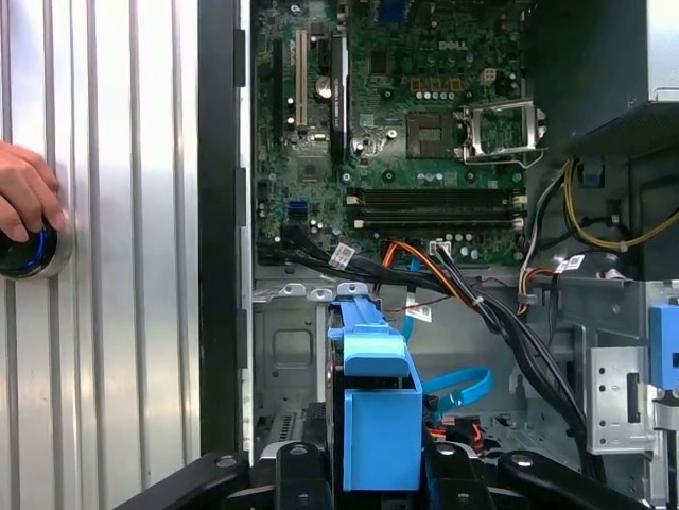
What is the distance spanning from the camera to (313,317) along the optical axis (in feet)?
1.291

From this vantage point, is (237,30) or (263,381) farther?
(263,381)

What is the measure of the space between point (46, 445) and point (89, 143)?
28.4 cm

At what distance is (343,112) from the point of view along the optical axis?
31.2cm

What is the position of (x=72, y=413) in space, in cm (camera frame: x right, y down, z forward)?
(-24.7, 14.3, 38.9)

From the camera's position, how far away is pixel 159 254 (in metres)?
0.394

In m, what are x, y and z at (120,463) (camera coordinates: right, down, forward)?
(-0.203, 0.191, 0.390)

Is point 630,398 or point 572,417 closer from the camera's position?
point 630,398

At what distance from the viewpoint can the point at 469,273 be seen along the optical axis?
0.388 metres

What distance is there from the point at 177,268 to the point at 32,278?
134 millimetres

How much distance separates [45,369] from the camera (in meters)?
0.388

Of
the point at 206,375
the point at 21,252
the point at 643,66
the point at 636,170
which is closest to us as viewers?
the point at 206,375

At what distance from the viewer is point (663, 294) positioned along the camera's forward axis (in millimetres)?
239

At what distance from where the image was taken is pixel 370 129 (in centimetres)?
38.2

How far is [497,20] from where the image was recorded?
0.386m

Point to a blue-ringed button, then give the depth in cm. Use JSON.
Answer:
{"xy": [23, 254], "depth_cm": 35.1}

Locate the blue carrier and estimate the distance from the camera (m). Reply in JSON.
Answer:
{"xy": [377, 408], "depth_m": 0.112}

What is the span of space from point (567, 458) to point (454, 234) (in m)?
0.198

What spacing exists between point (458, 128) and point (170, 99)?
272 mm
